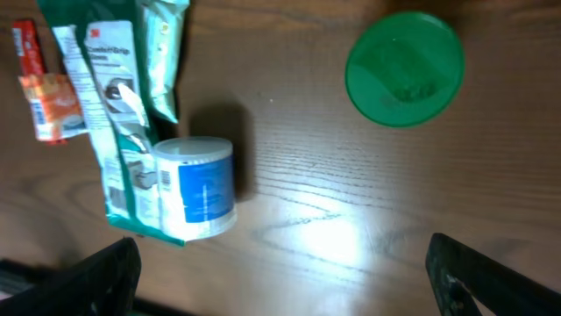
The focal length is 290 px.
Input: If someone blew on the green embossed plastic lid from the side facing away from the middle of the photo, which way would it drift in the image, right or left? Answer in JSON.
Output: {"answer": "left"}
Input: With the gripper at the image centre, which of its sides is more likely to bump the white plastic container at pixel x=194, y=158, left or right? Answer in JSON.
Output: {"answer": "left"}
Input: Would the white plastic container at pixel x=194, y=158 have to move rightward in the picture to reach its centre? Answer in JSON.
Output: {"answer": "yes"}
